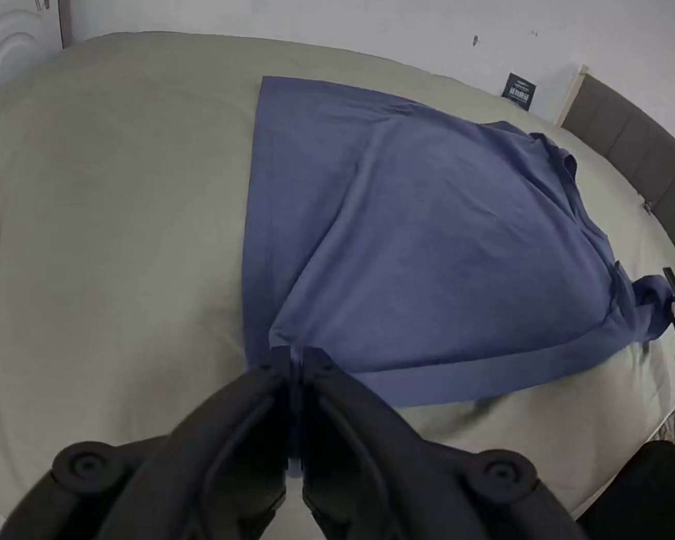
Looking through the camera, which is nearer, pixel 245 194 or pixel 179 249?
pixel 179 249

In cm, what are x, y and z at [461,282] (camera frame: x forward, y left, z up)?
(22.2, -9.9, -1.2)

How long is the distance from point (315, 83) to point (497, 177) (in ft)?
1.02

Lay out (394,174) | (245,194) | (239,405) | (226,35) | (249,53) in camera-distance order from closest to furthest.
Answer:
(239,405) < (245,194) < (394,174) < (249,53) < (226,35)

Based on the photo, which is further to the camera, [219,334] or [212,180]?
[212,180]

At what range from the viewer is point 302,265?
20.3 centimetres

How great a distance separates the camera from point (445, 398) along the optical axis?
16.4cm

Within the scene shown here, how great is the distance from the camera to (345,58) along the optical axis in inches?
27.13

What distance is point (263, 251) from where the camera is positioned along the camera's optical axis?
206 millimetres

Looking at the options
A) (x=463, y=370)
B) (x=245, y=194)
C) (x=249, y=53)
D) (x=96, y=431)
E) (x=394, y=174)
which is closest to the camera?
(x=96, y=431)

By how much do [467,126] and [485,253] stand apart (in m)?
0.28

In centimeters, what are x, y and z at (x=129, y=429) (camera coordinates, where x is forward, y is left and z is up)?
(11.8, 10.8, -9.3)

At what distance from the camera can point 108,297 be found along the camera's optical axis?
0.504ft

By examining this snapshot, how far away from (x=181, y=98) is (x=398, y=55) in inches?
34.94

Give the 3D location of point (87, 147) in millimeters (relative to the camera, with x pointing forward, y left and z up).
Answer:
(222, 276, 128)

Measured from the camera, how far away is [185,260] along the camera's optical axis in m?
0.19

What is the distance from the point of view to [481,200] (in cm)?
29.3

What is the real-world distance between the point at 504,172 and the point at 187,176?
1.286ft

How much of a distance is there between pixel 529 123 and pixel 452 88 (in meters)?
0.30

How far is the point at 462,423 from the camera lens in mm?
165

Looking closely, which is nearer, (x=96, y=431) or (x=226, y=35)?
(x=96, y=431)

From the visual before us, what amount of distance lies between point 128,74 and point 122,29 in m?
0.70

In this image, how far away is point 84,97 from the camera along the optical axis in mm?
284
